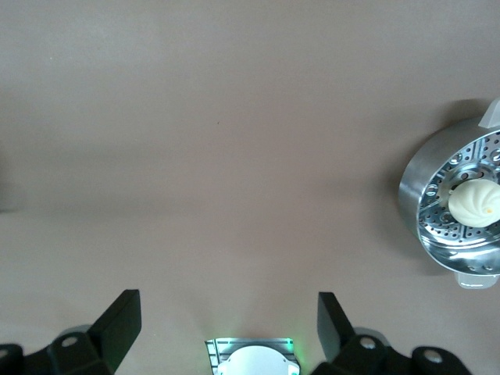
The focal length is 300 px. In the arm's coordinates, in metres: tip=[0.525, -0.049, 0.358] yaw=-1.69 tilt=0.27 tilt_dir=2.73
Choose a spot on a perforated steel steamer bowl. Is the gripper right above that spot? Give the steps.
Perforated steel steamer bowl: at (451, 150)
Spot straight below the gripper: (260, 145)
Gap right in the image ≈ 0.263 m
Gap up in the image ≈ 0.014 m
Image right, in the arm's axes = (cos(yaw), sin(yaw)) = (cos(-1.69), sin(-1.69)) = (-0.119, -0.993)
Image up, in the arm's axes = (-sin(yaw), cos(yaw)) = (0.993, -0.119)
Move = gap right × image right + gap up × image up = 0.263 × (-0.119, -0.993) + 0.014 × (0.993, -0.119) = (-0.017, -0.263) m
Target = tip + move = (0.525, -0.049) + (-0.017, -0.263) = (0.508, -0.312) m
Length of the move = √((-0.017)² + (-0.263)²) = 0.264 m
Lined up (within 0.02 m)? 0.264 ≥ 0.02, so no
